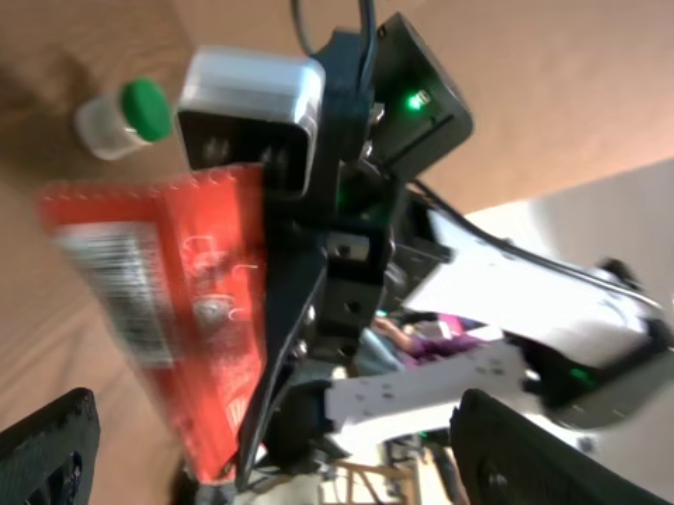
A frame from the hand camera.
Would a sideways shift to the camera's right take the gripper toward or away from the green cap at column 142, row 100?
Answer: Away from
With y measured downward from the top of the image, whose center has the higher y number, the red packet at column 163, row 243 or the bottle at column 122, row 121?
Answer: The red packet
Is `depth(the green cap at column 142, row 100) - depth(the red packet at column 163, row 243)` positive or negative?
Answer: Positive
Would a student be correct in claiming the camera is closer to the red packet at column 163, row 243 than to the bottle at column 122, row 121?
Answer: Yes
If air were blown at the bottle at column 122, row 121 from the photo's middle outward, which way would the bottle at column 122, row 121 be pushed, right or left?
Answer: Left
